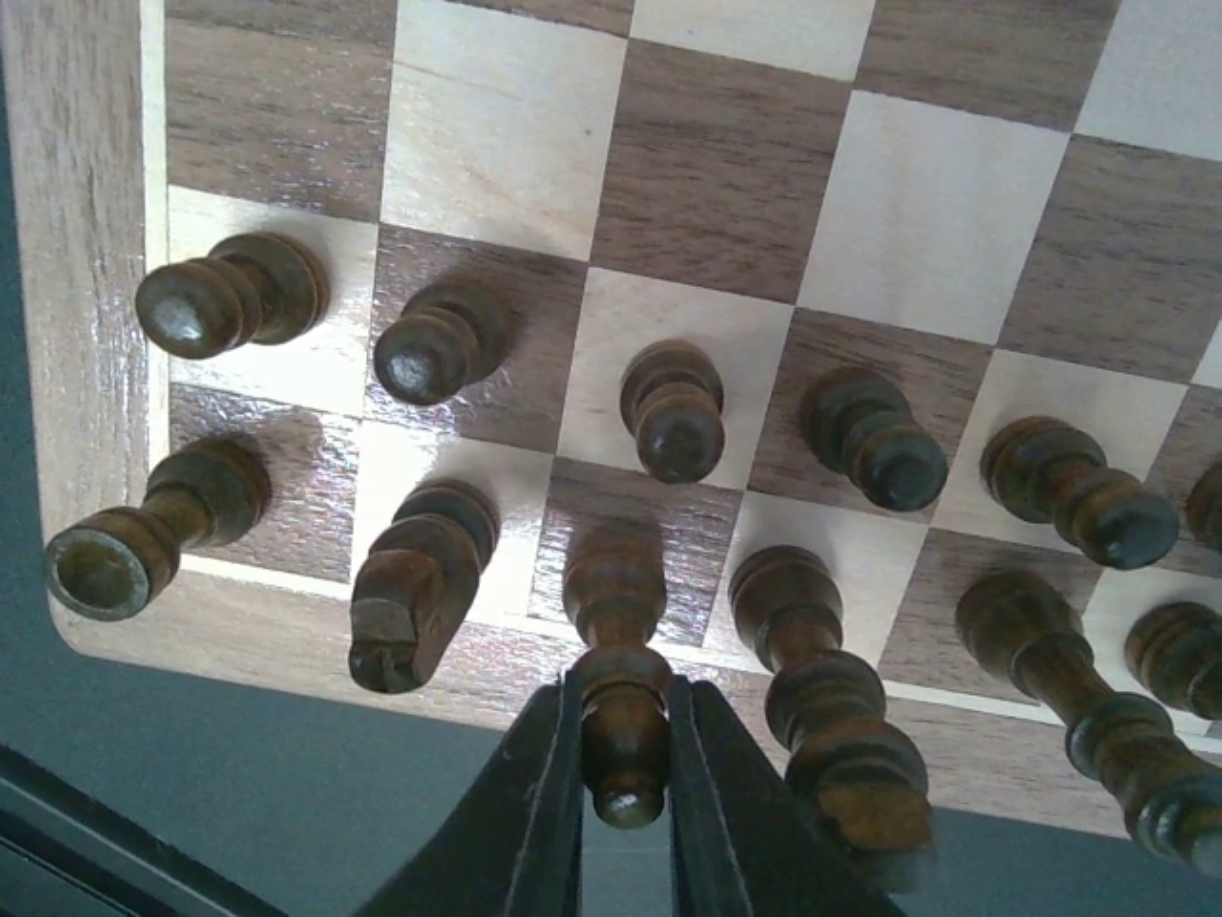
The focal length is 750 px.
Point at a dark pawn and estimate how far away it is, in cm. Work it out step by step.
Position in the image: (1045, 469)
Edges: (992, 441), (1172, 545)
Apparent size = √((1172 − 992)² + (545 − 441)²) = 208 px
Physical size ≈ 2.8 cm
Distance from the camera = focal length × physical size / apparent size = 750 × 2.8 / 208 = 10.1 cm
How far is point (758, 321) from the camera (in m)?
0.110
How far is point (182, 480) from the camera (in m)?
0.109
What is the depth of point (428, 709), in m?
0.136
